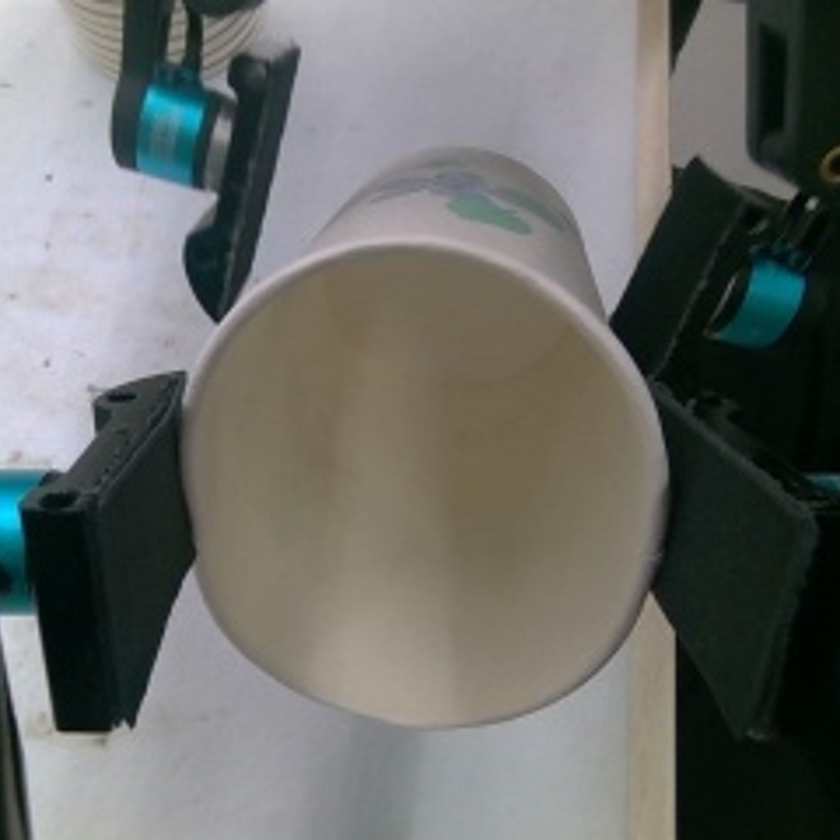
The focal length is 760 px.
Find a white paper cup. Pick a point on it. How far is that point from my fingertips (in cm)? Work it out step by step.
Where the fingertips would meet: at (404, 469), depth ≈ 11.4 cm
White paper cup: at (425, 456), depth ≈ 14.6 cm
Ahead = object depth − fingertip depth = 14.6 − 11.4 = 3.2 cm
Right of the fingertips ≈ 0.7 cm
Down from the fingertips ≈ 0.0 cm
Total distance = √(ahead² + right² + down²) = √(3.2² + 0.7² + 0.0²) = 3.3 cm
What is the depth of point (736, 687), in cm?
7.6
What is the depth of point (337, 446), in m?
0.14
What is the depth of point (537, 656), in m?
0.10
